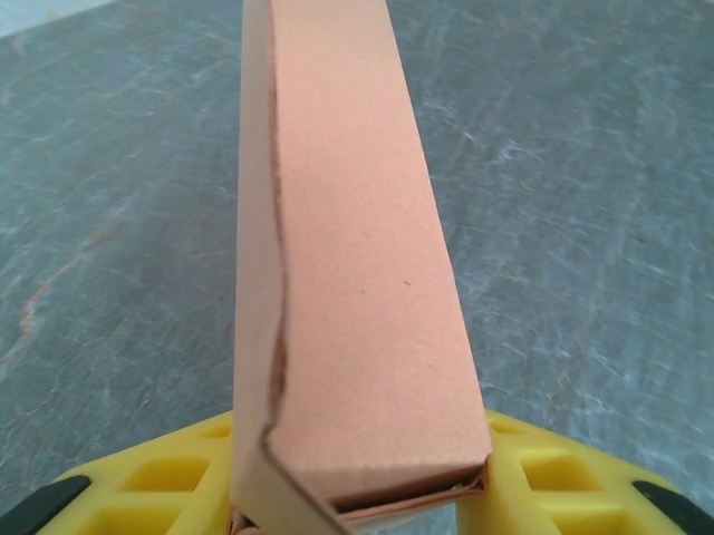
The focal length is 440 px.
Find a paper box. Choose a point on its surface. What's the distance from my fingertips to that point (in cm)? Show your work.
Where the fingertips would meet: pixel (357, 430), depth: about 9.4 cm
Paper box: pixel (360, 426), depth: about 6.6 cm
Ahead = object depth - fingertip depth = 6.6 - 9.4 = -2.8 cm
Right of the fingertips: about 0.0 cm
Down from the fingertips: about -1.1 cm
Total distance = sqrt(ahead^2 + right^2 + down^2) = sqrt((-2.8)^2 + 0.0^2 + (-1.1)^2) = 3.0 cm
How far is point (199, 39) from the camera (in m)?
0.376
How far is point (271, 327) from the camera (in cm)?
7.3
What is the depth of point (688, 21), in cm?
42.9
